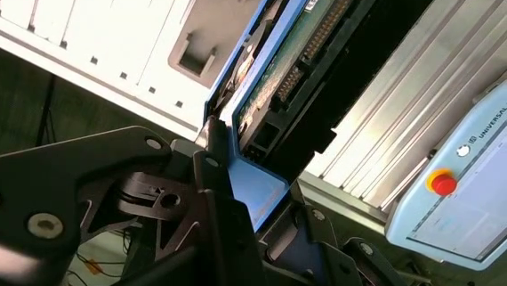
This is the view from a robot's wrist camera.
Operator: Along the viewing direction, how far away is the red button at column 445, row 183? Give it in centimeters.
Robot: Roughly 47.3 centimeters.
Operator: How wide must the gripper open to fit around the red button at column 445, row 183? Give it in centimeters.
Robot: I'd put it at 2.9 centimeters.
